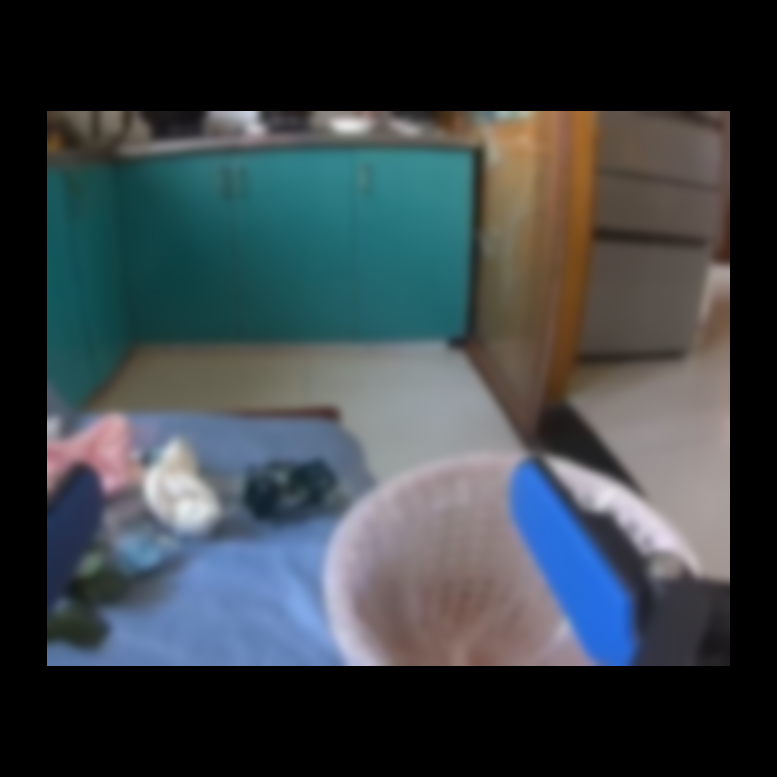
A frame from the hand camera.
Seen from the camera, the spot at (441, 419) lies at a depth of 144 cm.
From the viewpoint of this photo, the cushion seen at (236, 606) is 33 cm away.
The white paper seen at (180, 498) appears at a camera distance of 38 cm.
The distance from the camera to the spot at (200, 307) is 166 cm.
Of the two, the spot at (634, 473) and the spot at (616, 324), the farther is the spot at (616, 324).
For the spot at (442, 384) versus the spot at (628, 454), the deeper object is the spot at (442, 384).
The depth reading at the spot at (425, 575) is 42 cm.
